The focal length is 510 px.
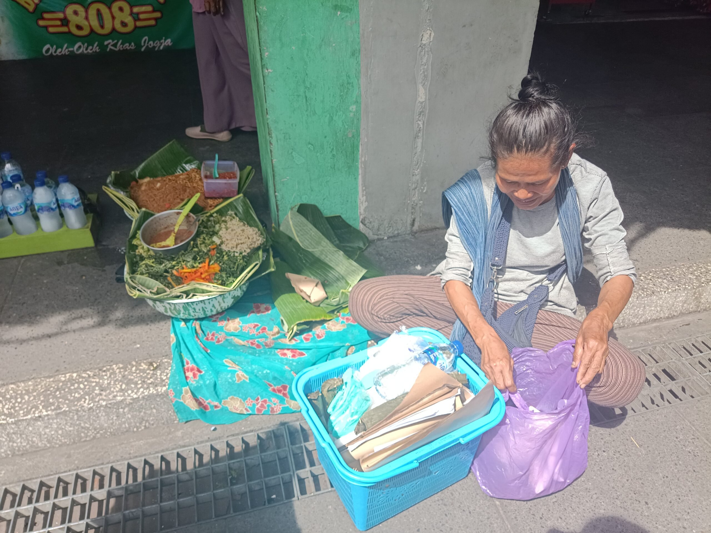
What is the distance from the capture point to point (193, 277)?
2424mm

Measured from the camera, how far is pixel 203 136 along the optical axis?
14.0 ft

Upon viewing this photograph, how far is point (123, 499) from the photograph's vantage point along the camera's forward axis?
1.99 meters

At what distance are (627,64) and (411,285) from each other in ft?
17.8

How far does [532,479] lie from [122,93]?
5015 mm

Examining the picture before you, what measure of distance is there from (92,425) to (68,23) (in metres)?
5.43

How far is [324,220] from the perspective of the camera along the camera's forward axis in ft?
9.45

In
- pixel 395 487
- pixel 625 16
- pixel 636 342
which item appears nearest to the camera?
pixel 395 487

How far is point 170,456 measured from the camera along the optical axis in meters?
2.15

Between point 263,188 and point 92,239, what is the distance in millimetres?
1120

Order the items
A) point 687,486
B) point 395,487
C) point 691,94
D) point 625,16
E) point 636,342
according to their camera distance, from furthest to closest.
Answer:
1. point 625,16
2. point 691,94
3. point 636,342
4. point 687,486
5. point 395,487

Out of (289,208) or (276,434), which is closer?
(276,434)

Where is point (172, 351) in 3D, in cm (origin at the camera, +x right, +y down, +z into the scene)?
(-83, 39, 233)

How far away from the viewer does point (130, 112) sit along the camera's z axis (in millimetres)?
4684

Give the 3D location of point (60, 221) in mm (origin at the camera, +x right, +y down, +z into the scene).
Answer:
(-1713, -262, 2967)

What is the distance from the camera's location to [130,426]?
2.24 m

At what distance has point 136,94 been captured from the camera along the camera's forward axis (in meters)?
5.05

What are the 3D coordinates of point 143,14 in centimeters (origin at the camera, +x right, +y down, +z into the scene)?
(-247, -293, 595)

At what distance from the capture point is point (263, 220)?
10.8ft

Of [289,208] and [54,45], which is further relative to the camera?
[54,45]

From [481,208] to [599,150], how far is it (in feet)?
8.79

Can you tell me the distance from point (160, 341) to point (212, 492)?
30.7 inches
